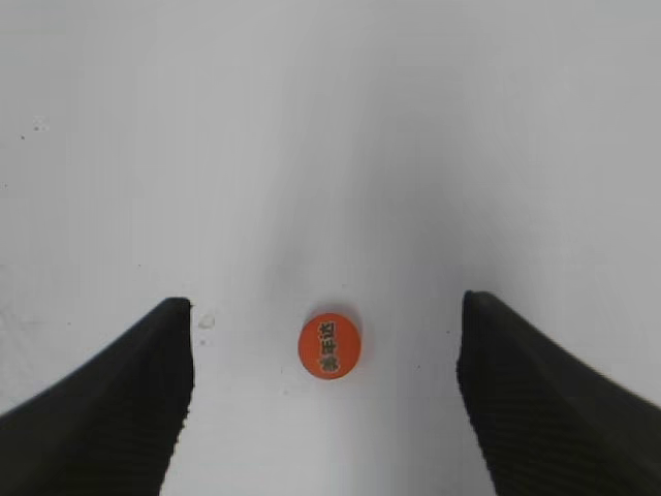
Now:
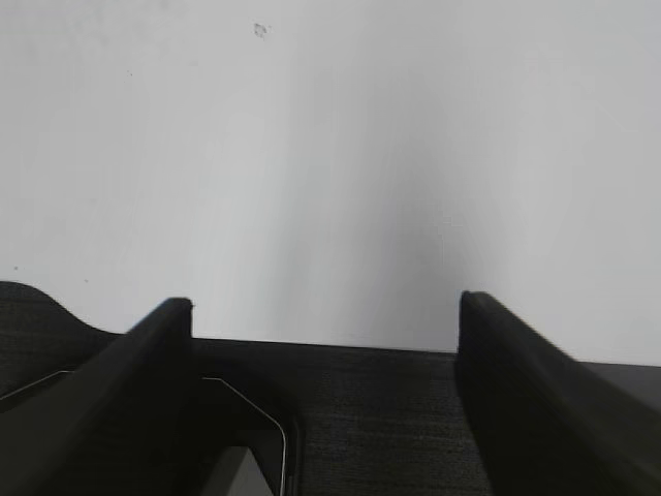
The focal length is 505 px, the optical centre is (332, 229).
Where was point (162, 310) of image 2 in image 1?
on the gripper
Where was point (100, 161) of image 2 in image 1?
out of view
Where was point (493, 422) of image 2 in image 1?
on the gripper
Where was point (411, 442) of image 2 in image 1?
out of view
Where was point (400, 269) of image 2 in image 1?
out of view
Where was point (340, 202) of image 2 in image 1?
out of view
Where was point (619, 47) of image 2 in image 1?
out of view
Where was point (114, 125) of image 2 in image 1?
out of view
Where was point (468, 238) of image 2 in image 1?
out of view
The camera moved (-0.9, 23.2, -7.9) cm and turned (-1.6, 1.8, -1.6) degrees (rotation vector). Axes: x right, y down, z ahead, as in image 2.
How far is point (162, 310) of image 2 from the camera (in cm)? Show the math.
Match in image 1: it moves with the camera, so can't triangulate
Depth by eye ≈ 10.8 cm
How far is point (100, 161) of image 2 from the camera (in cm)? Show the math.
Match in image 1: out of view, so can't triangulate
Depth by eye ≈ 28.9 cm
